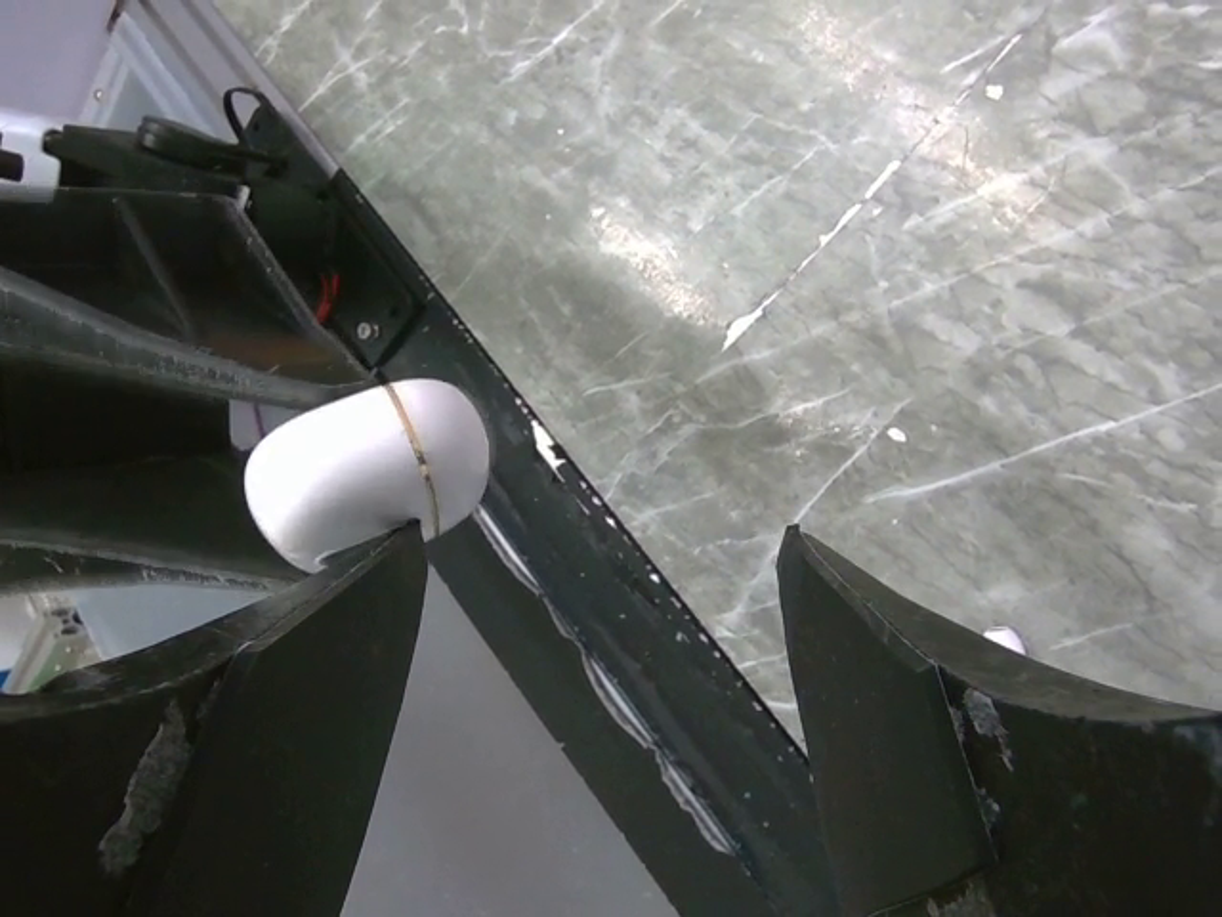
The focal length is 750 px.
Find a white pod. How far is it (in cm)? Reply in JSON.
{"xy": [337, 478], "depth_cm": 13.0}
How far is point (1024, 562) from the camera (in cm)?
30.5
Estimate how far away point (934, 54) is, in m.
0.31
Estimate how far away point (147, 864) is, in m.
0.07
